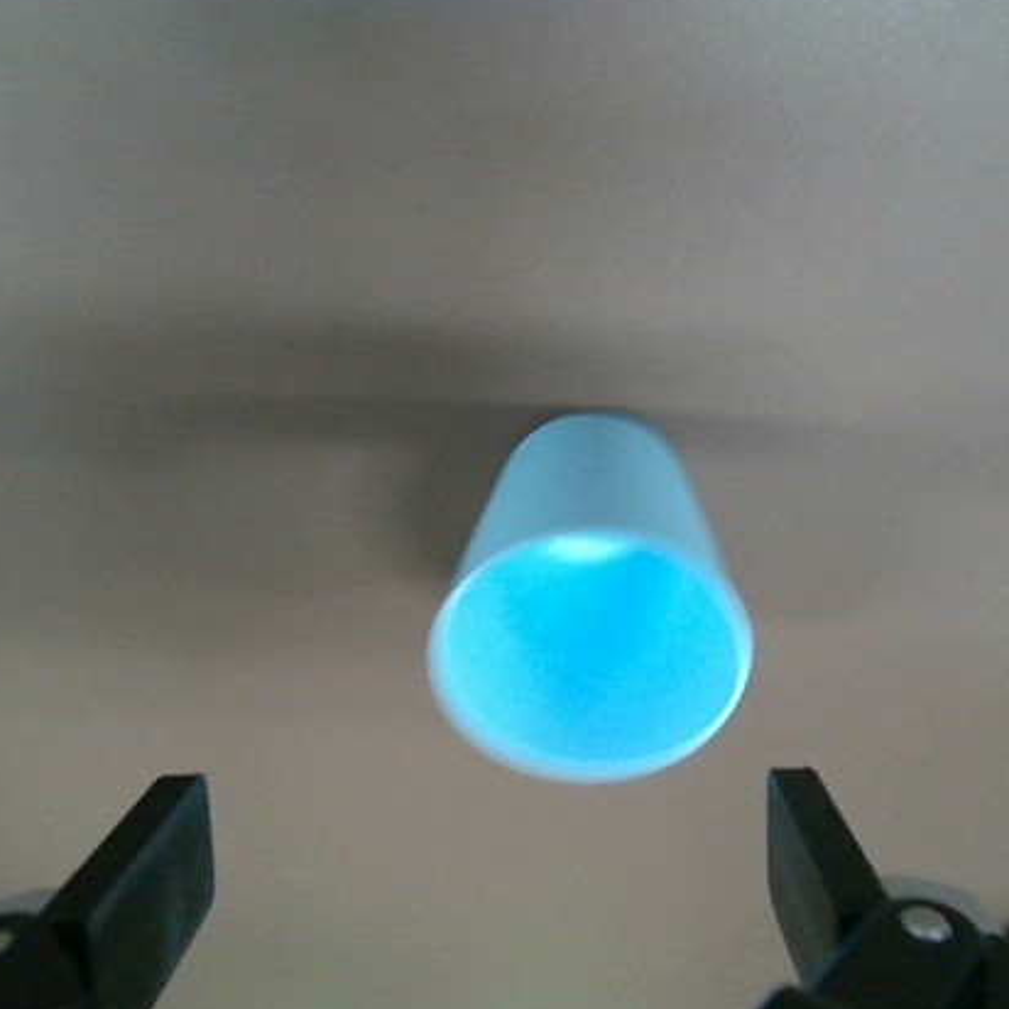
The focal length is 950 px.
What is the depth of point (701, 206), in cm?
26.2
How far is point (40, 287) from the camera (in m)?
0.282
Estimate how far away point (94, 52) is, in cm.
25.0
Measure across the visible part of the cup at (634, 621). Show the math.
True size ≈ 7.5 cm
Edge pixels: (466, 547), (751, 673)
Size in the image = sqrt((751 - 466)^2 + (673 - 547)^2) = 312 px
